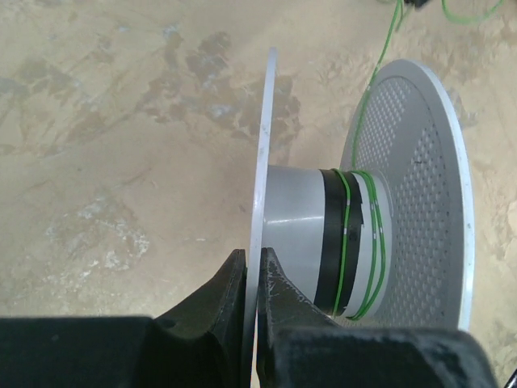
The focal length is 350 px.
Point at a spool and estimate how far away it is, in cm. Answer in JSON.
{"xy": [388, 205], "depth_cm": 16.4}
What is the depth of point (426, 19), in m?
0.44
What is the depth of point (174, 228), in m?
0.35
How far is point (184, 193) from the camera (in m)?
0.36
